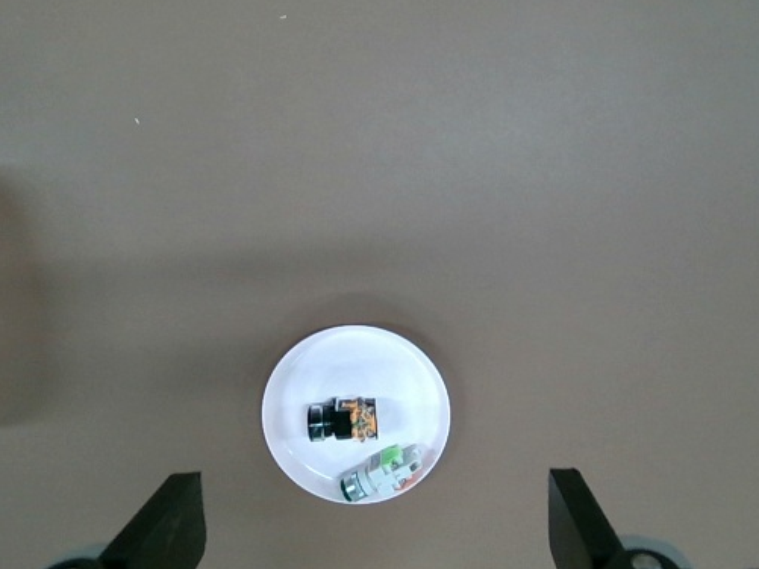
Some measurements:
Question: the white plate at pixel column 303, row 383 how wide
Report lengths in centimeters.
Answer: Around 18.5 cm

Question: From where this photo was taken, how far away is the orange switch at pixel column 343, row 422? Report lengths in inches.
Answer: Around 22.1 in

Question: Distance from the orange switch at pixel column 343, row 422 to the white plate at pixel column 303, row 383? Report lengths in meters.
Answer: Around 0.057 m

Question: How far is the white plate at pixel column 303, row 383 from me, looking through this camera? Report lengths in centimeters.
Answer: Around 58.1 cm

